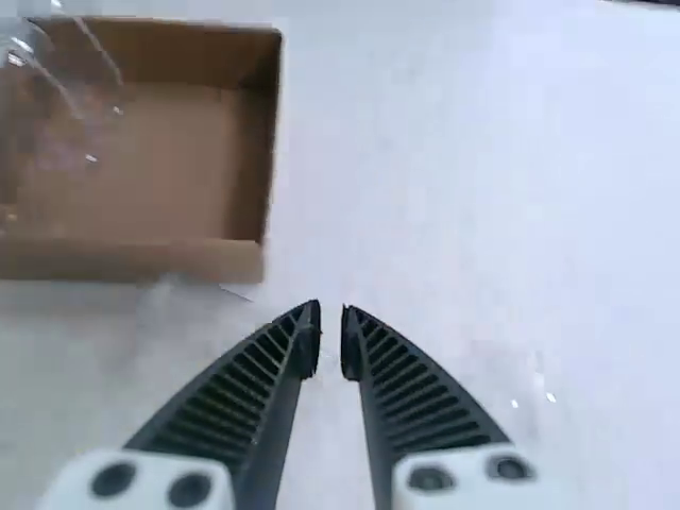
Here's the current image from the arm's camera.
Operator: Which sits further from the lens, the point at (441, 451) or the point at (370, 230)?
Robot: point at (370, 230)
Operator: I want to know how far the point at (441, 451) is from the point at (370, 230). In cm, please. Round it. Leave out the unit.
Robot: 24
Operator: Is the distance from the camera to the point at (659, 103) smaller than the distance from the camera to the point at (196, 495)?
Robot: no
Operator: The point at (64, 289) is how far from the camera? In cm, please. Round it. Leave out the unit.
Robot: 27
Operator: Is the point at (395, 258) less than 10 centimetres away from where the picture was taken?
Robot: no
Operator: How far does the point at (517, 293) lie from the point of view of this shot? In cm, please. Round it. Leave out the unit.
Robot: 30
